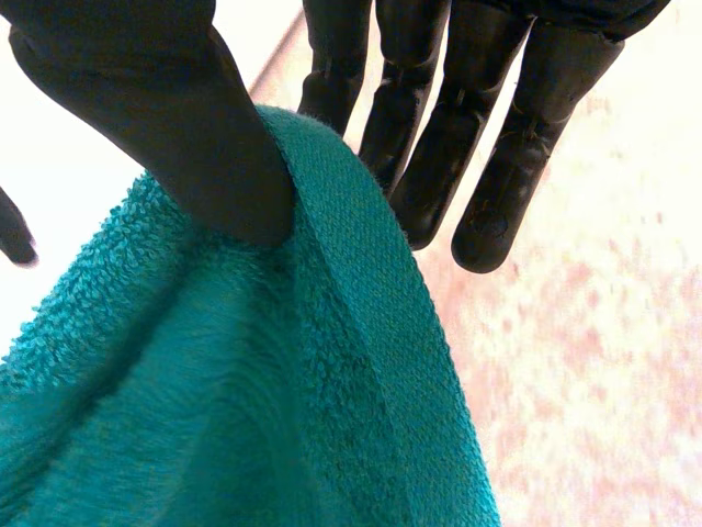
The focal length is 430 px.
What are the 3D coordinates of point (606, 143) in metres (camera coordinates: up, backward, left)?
(0.155, -0.571, -0.345)

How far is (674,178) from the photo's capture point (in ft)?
1.742

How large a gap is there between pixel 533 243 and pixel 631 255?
0.115 metres

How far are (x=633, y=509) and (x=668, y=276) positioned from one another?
0.904 feet

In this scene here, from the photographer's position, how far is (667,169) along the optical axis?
1.757 feet

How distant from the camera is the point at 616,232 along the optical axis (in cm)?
54.8

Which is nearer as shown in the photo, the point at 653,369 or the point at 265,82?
the point at 653,369

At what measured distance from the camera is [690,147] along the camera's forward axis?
0.529m

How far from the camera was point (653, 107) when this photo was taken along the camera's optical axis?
55.4 cm

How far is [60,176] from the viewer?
729 millimetres

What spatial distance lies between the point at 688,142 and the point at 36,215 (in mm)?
976

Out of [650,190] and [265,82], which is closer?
[650,190]

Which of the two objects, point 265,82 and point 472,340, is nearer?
point 472,340

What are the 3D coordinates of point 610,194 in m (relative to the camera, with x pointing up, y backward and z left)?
(0.085, -0.559, -0.343)

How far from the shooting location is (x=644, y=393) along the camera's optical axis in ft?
1.663

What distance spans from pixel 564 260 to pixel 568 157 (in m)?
0.143

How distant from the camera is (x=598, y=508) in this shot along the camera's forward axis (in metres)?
0.507

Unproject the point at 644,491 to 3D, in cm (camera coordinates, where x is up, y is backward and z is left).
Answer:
(-26.6, -49.2, -34.1)

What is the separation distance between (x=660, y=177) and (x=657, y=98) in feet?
0.351

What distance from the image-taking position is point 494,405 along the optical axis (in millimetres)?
574

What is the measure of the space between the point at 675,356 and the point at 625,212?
182 millimetres
